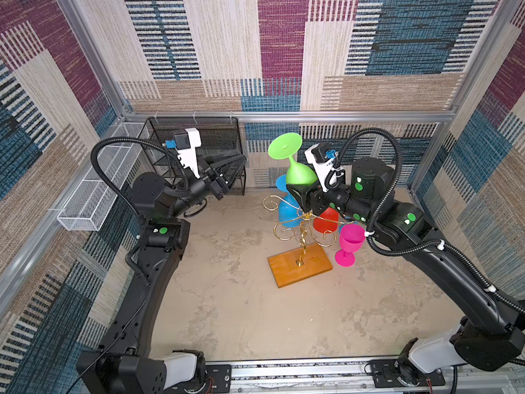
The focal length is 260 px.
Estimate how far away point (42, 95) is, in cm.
63.1
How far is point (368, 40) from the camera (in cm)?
78.5
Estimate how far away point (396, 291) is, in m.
0.92
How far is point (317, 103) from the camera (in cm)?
94.7
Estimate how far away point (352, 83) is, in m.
0.89
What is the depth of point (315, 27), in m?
0.75
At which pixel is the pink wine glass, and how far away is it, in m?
(344, 258), 0.985 m
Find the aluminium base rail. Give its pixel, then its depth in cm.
(346, 386), 74.0 cm
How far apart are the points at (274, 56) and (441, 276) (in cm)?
76.0
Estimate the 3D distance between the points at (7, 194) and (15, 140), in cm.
11.9
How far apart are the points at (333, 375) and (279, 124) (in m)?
0.88
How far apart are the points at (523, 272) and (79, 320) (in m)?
1.24
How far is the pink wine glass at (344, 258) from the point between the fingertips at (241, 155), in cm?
60.5
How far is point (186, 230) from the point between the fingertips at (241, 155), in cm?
19.8
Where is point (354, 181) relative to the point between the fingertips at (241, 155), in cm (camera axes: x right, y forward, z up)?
21.4, -11.8, -7.2
